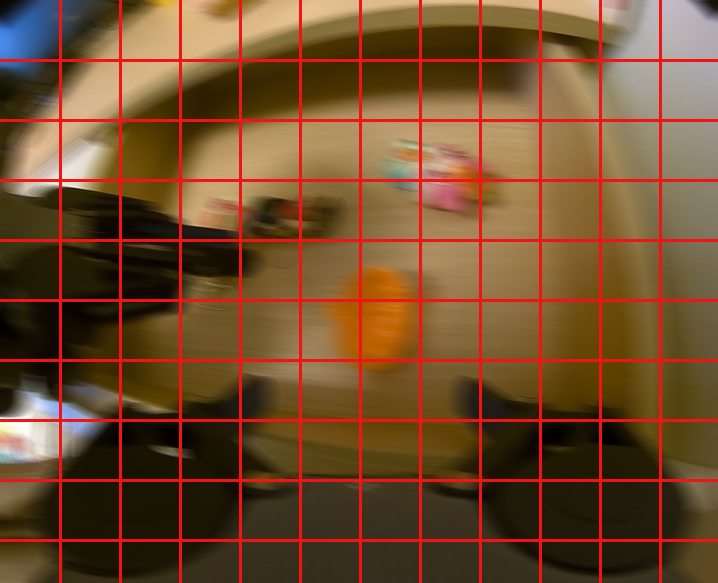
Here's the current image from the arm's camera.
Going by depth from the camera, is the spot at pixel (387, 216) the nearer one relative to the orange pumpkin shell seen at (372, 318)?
No.
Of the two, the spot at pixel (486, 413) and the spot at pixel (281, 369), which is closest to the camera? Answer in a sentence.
Of the spot at pixel (486, 413) and the spot at pixel (281, 369), the camera is closer to the spot at pixel (486, 413).
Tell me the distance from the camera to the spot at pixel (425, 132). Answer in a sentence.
Judging by eye, the spot at pixel (425, 132) is 254 mm from the camera.
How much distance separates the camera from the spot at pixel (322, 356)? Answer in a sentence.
Along the camera's viewing axis, the spot at pixel (322, 356) is 222 mm out.
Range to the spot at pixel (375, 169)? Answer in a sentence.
From where the picture was taken, the spot at pixel (375, 169) is about 256 mm away.
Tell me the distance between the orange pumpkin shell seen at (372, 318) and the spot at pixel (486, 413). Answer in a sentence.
In the real scene, the orange pumpkin shell seen at (372, 318) and the spot at pixel (486, 413) are separated by 109 mm, point to point.
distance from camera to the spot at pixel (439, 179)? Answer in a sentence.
The scene depth at the spot at pixel (439, 179) is 207 mm.
